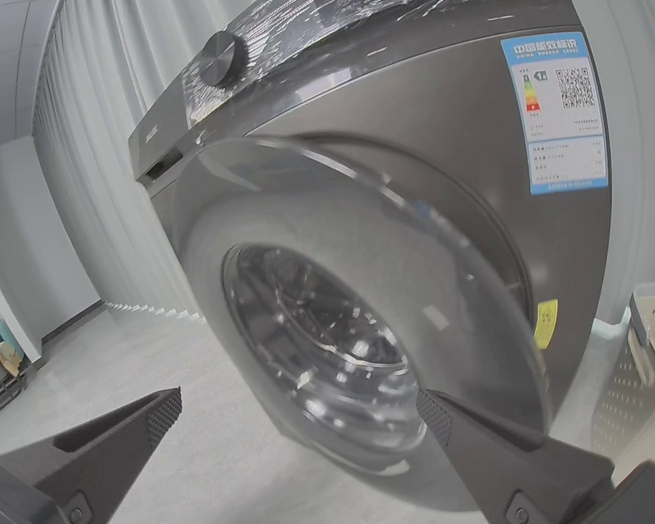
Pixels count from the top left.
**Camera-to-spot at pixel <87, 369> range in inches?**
49.7

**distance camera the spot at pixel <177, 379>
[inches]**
40.4

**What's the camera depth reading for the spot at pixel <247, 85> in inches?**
8.5

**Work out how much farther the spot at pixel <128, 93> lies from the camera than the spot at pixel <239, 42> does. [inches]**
28.1

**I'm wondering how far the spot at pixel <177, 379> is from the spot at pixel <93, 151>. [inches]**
67.9

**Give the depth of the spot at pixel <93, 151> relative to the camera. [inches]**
50.4

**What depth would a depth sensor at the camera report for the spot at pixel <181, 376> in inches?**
40.8

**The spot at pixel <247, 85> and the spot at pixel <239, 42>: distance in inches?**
1.9

